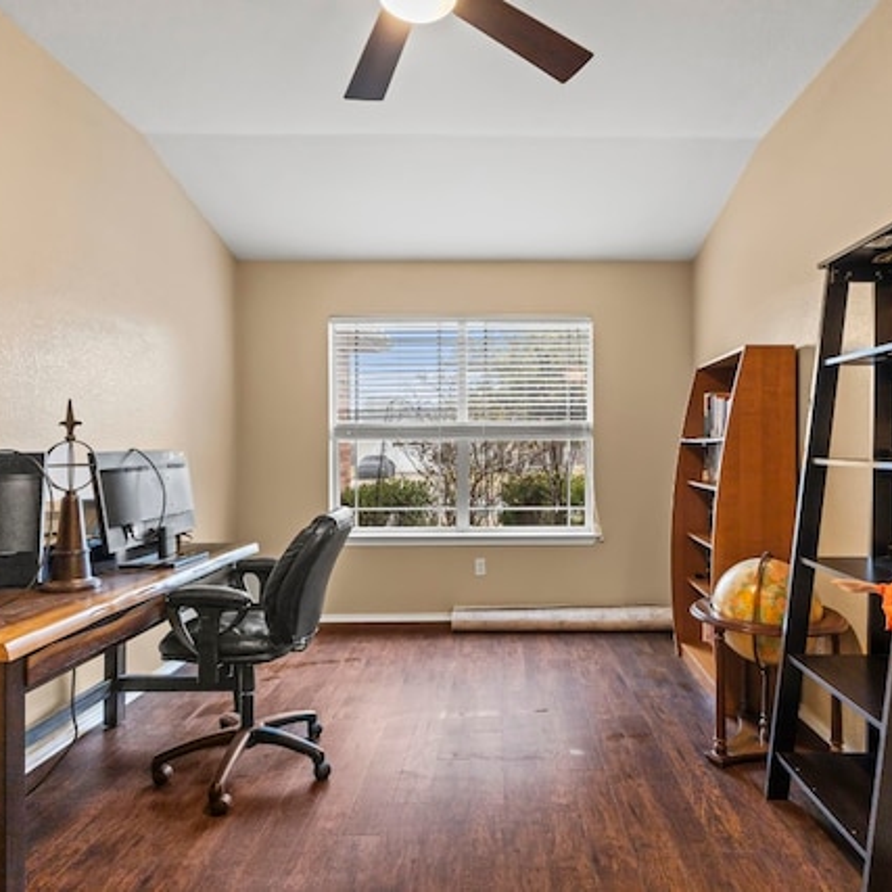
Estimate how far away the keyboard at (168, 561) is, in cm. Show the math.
Edges: (117, 566), (208, 558)
True size: about 36.6 cm
Size in the image = sqrt((208 - 117)^2 + (566 - 558)^2) = 91 px
Focal length: about 680 px
Depth = focal length * true size / size in the image = 680 * 36.6 / 91 = 273.5 cm
